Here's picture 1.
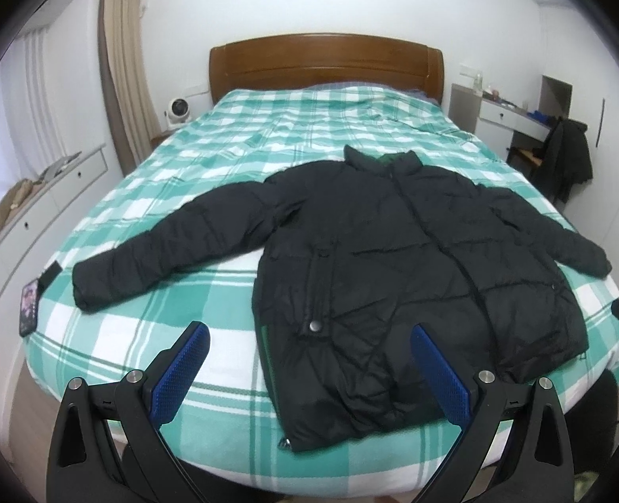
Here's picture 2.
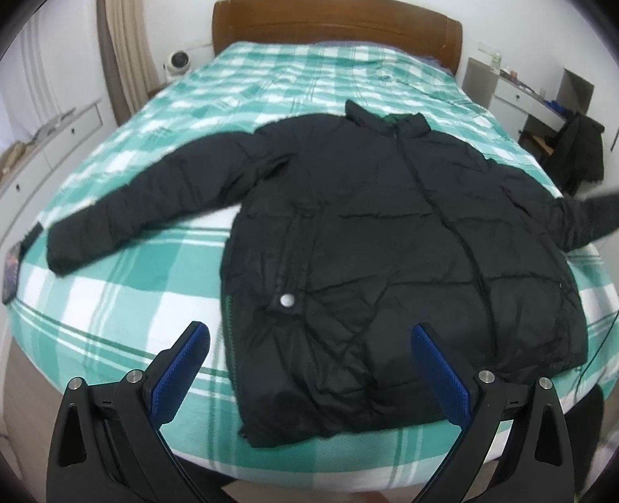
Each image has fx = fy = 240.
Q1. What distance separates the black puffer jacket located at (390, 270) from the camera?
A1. 21.0 centimetres.

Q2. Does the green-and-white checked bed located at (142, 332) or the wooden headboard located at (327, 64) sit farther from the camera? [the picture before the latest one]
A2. The wooden headboard.

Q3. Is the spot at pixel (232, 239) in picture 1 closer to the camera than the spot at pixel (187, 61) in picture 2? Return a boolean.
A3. True

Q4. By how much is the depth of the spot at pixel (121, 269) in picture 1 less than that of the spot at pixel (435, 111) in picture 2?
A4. 38.5 centimetres.

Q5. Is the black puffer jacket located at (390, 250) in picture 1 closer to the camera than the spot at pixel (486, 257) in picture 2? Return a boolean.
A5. False

